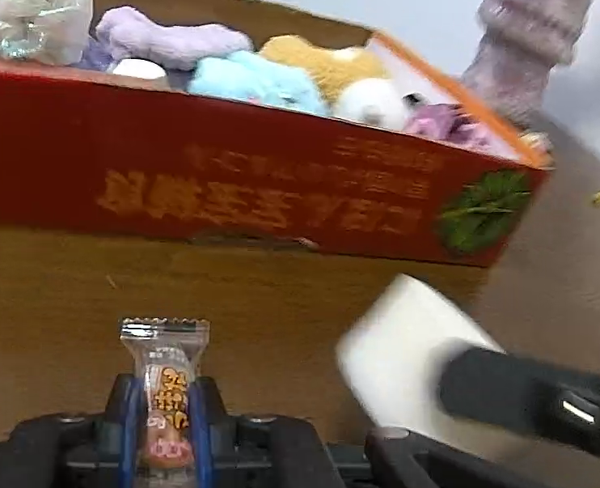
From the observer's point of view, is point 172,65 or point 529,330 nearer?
point 529,330

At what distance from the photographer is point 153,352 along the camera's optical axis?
13.7 cm

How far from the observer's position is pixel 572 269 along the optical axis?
0.402 meters

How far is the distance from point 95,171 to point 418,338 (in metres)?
0.136

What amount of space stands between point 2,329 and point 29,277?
0.030 metres

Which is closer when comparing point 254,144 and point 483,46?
point 254,144

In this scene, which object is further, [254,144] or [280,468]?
[254,144]

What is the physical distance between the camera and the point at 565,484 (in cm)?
21.9

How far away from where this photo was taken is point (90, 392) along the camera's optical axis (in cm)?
17.5

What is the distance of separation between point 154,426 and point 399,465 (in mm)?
59

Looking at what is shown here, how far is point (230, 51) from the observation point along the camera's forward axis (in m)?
0.384

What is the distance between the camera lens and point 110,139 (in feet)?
0.710

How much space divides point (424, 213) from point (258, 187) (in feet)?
0.303

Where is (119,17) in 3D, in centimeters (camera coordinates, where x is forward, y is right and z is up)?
(35.8, -11.2, 14.7)

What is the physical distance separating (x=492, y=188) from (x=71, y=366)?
0.223 metres

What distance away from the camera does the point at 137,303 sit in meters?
0.216

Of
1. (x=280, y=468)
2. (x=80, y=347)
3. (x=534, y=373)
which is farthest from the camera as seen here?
(x=80, y=347)

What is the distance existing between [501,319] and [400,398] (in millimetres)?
163

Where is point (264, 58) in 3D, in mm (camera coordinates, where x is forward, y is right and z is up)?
(409, -22, 129)

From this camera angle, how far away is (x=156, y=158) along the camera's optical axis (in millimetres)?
228

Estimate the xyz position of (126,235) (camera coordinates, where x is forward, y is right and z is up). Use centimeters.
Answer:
(24.6, -7.2, 0.4)

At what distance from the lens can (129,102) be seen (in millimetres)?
210

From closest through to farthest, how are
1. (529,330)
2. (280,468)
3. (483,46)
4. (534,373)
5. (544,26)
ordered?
(280,468) < (534,373) < (529,330) < (544,26) < (483,46)
